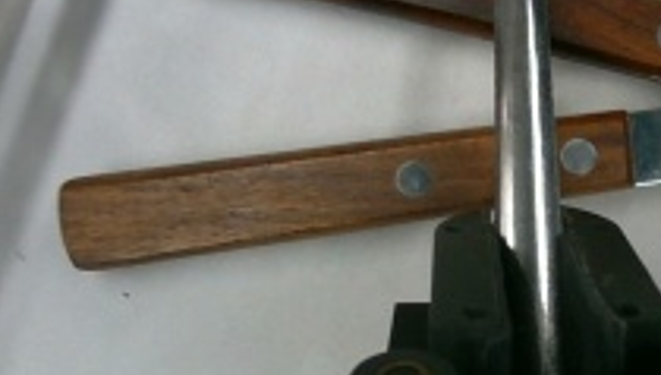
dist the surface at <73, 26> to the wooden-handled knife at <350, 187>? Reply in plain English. approx 60 mm
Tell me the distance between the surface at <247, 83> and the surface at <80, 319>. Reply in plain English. 53 mm
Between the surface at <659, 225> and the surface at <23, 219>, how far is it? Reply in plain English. Looks like 116 mm.
